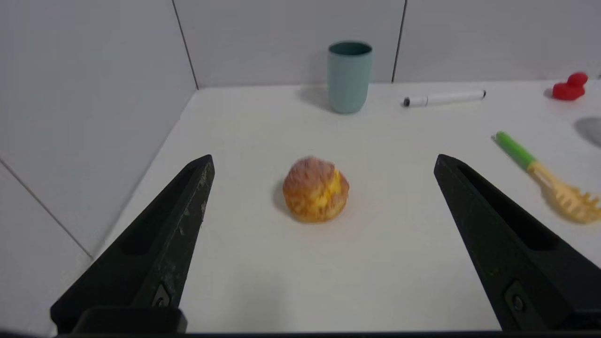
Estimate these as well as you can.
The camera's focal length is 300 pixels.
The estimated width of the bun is 3.0 inches.
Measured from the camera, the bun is 13.1 inches away.
